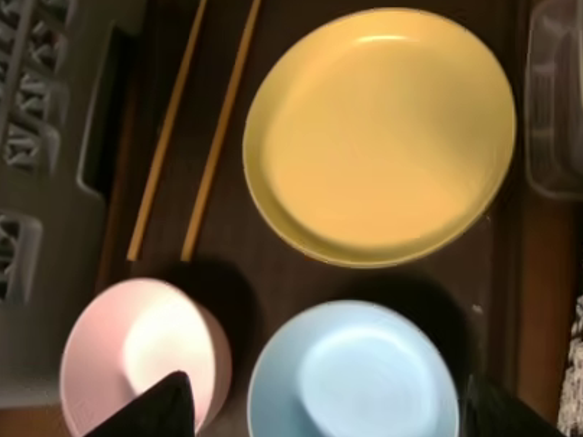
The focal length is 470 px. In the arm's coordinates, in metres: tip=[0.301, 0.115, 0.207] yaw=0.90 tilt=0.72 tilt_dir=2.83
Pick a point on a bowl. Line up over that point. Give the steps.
Bowl: at (146, 335)
Spot straight below the gripper: (424, 375)
Gap right in the image ≈ -0.204 m
Gap up in the image ≈ 0.025 m
Image right, in the arm's axes = (cos(yaw), sin(yaw)) = (cos(0.90), sin(0.90)) = (0.622, 0.783)
Image up, in the arm's axes = (-sin(yaw), cos(yaw)) = (-0.783, 0.622)
Move = gap right × image right + gap up × image up = -0.204 × (0.622, 0.783) + 0.025 × (-0.783, 0.622) = (-0.146, -0.144) m
Goal = tip + move = (0.301, 0.115) + (-0.146, -0.144) = (0.155, -0.029) m
Length of the move = √((-0.146)² + (-0.144)²) = 0.205 m
Lined up before the move (within 0.02 m)? 0.205 ≥ 0.02, so no
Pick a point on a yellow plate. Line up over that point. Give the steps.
Yellow plate: at (380, 130)
Spot straight below the gripper: (424, 375)
Gap right in the image ≈ -0.025 m
Gap up in the image ≈ 0.168 m
Image right, in the arm's axes = (cos(yaw), sin(yaw)) = (cos(0.90), sin(0.90)) = (0.622, 0.783)
Image up, in the arm's axes = (-sin(yaw), cos(yaw)) = (-0.783, 0.622)
Move = gap right × image right + gap up × image up = -0.025 × (0.622, 0.783) + 0.168 × (-0.783, 0.622) = (-0.147, 0.085) m
Goal = tip + move = (0.301, 0.115) + (-0.147, 0.085) = (0.154, 0.200) m
Length of the move = √((-0.147)² + 0.085²) = 0.170 m
Lined up before the move (within 0.02 m)? 0.170 ≥ 0.02, so no
